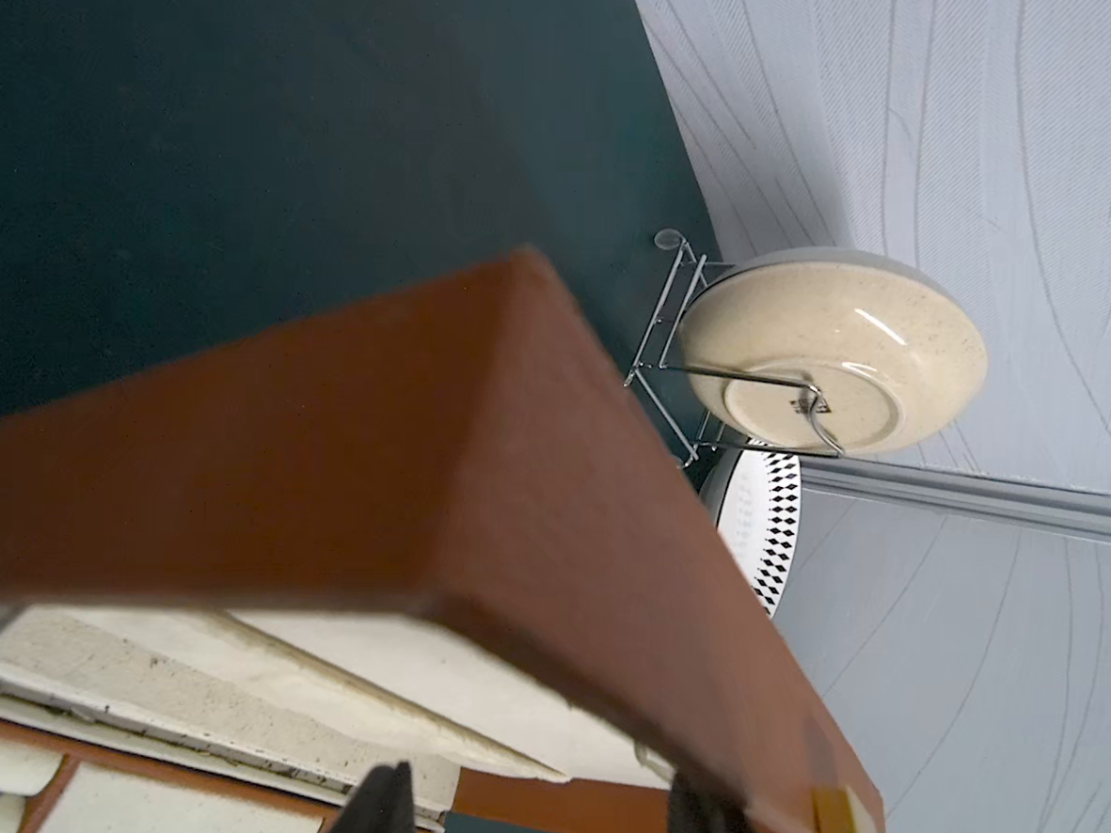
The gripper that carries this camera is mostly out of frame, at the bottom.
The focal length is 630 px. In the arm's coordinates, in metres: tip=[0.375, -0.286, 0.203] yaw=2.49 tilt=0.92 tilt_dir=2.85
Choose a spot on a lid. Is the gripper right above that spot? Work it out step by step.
Lid: pixel (239, 468)
Spot straight below the gripper: (250, 625)
Error right in the picture ≈ -0.042 m
Error up in the picture ≈ 0.056 m
Picture right, in the arm's axes = (cos(yaw), sin(yaw)) = (cos(2.49), sin(2.49)) = (-0.795, 0.606)
Picture up, in the arm's axes = (-sin(yaw), cos(yaw)) = (-0.606, -0.795)
Move = error right · picture right + error up · picture up = -0.042 · (-0.795, 0.606) + 0.056 · (-0.606, -0.795) = (-0.001, -0.070) m
Target = tip + move = (0.375, -0.286) + (-0.001, -0.070) = (0.374, -0.356) m
Distance to move = √((-0.001)² + (-0.070)²) = 0.070 m
Lined up (within 0.02 m)? 0.070 ≥ 0.02, so no
